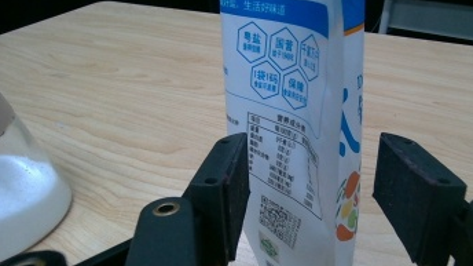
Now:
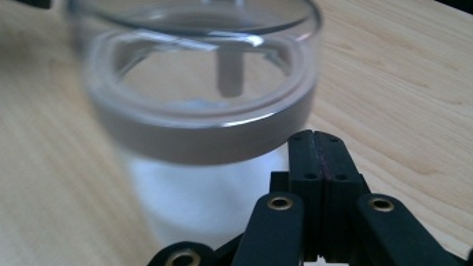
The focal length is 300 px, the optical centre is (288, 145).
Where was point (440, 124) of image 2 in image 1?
[200, 113]
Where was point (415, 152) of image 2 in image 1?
[169, 139]
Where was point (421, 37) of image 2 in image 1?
[214, 50]
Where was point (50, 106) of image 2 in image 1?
out of view
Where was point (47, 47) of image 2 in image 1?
out of view
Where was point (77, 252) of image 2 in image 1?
out of view
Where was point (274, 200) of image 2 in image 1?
on the gripper
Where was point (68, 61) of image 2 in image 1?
out of view
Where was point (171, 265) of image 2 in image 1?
on the gripper
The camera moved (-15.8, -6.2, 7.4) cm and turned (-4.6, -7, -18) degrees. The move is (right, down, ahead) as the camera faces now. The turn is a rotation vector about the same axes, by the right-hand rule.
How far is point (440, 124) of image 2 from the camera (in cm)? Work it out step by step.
Same point in image 1: (200, 113)
Lens distortion: small
Without the rotation = (200, 113) rotated by (4.6, 7, 18) degrees = (255, 70)
Disparity in x = 255 - 440 = -185 px
Pixels from centre = 255 - 288 = -33 px
Depth = (focal length * move right - pixels from centre * move ahead) / disparity = (300 * (-15.8) - (-33) * 7.4) / (-185) = (-4740 - (-244.2)) / (-185) = -4495.8 / (-185) = 24.3 cm
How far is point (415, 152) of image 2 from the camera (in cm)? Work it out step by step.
Same point in image 1: (169, 139)
Lens distortion: small
Without the rotation = (169, 139) rotated by (4.6, 7, 18) degrees = (219, 86)
Disparity in x = 219 - 415 = -196 px
Pixels from centre = 219 - 288 = -69 px
Depth = (focal length * move right - pixels from centre * move ahead) / disparity = (300 * (-15.8) - (-69) * 7.4) / (-196) = (-4740 - (-510.6)) / (-196) = -4229.4 / (-196) = 21.6 cm
